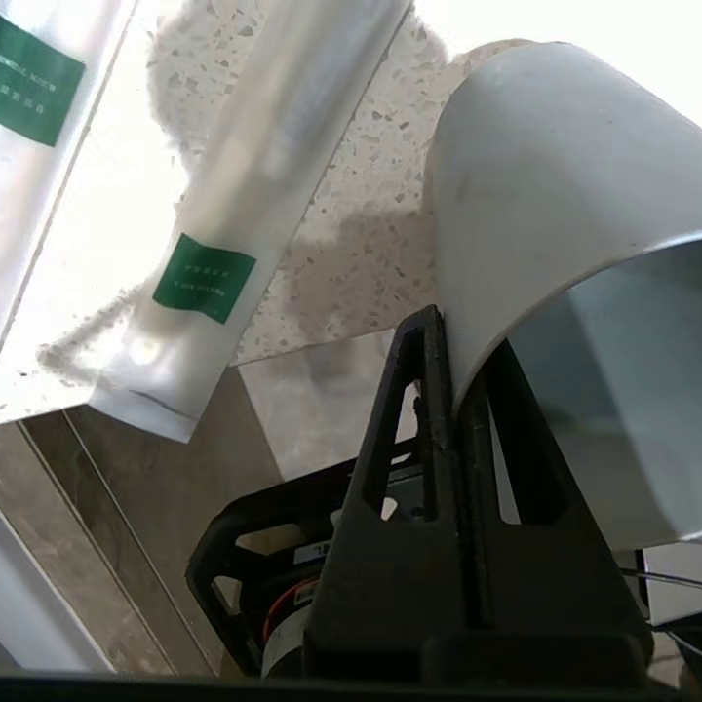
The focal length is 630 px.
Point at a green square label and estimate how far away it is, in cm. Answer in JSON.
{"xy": [27, 79], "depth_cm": 18.5}
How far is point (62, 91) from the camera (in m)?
0.19
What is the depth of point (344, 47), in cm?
19.0
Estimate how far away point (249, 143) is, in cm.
20.1
